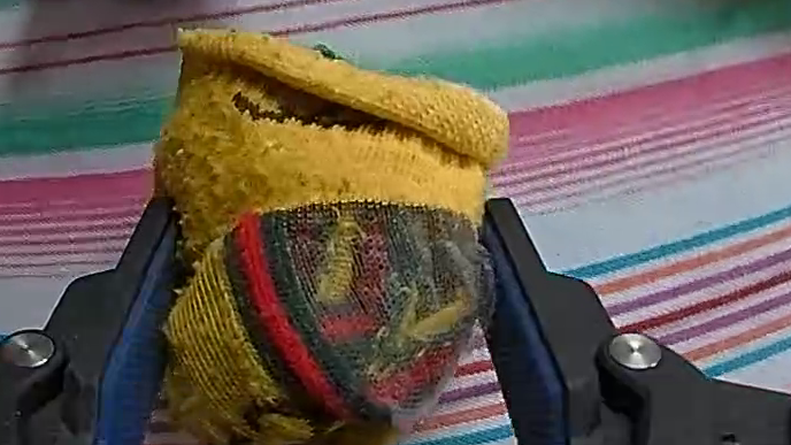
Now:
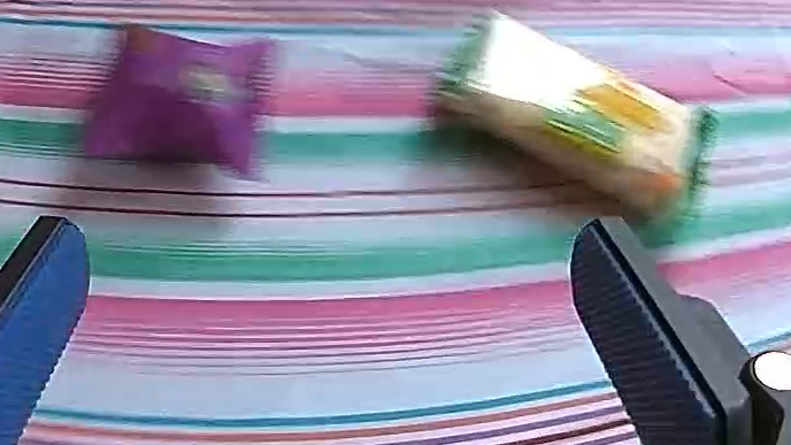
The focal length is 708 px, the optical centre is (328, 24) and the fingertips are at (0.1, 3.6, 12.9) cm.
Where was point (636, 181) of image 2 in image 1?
out of view
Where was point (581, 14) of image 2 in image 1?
out of view
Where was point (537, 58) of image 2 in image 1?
out of view
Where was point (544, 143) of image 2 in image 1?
out of view
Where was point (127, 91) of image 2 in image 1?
out of view
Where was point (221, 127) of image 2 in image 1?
out of view
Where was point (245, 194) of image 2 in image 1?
[251, 10]
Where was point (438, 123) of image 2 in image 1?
out of view
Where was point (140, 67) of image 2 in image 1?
out of view
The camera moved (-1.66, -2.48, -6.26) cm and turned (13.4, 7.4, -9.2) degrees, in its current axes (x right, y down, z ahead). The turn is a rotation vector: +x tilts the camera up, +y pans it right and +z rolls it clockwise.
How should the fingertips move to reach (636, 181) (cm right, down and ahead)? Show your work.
Match in image 1: out of view, so can't triangulate
Depth by eye ≈ 23.2 cm
Right of the camera ≈ 11.0 cm
Down from the camera ≈ 5.6 cm
From the fingertips = (right, down, depth) − fingertips = (11.0, 5.6, 23.2) − (0.1, 3.6, 12.9) = (10.9, 2.0, 10.3) cm
Would the fingertips close on that exact spot? no
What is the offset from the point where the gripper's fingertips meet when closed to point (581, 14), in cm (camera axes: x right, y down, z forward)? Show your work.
Match in image 1: out of view, so can't triangulate
Depth by eye ≈ 29.9 cm
Right of the camera ≈ 11.2 cm
Down from the camera ≈ -0.5 cm
From the fingertips = (right, down, depth) − fingertips = (11.2, -0.5, 29.9) − (0.1, 3.6, 12.9) = (11.1, -4.1, 17.0) cm
Would the fingertips close on that exact spot? no
